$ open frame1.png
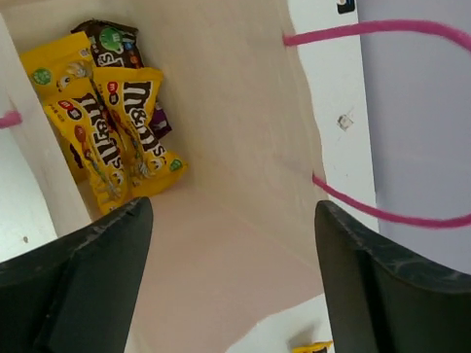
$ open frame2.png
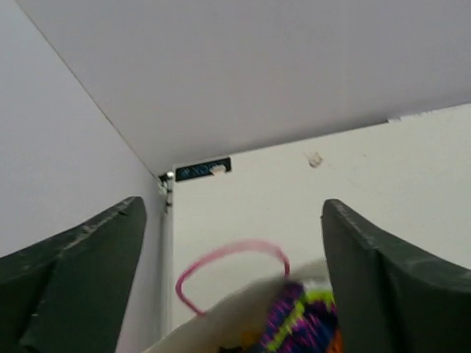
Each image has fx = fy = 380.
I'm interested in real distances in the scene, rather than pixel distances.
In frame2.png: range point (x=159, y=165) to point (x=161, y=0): 34.8 cm
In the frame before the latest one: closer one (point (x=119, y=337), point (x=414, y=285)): point (x=414, y=285)
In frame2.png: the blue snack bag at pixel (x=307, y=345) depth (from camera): 29.7 cm
